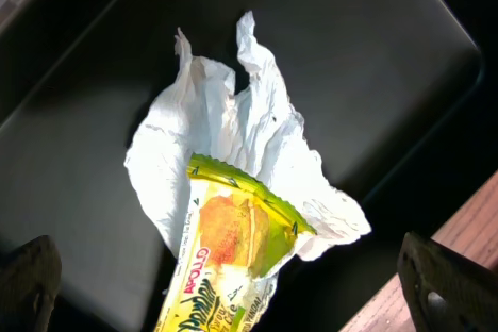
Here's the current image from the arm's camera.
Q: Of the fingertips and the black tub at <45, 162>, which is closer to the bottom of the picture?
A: The fingertips are nearer the bottom of the picture than the black tub at <45, 162>.
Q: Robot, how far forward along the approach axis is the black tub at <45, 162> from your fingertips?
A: Approx. 75 mm.
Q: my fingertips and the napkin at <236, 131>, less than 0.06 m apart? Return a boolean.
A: false
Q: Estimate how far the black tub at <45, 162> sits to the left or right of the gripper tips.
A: Should be 87 mm to the left.
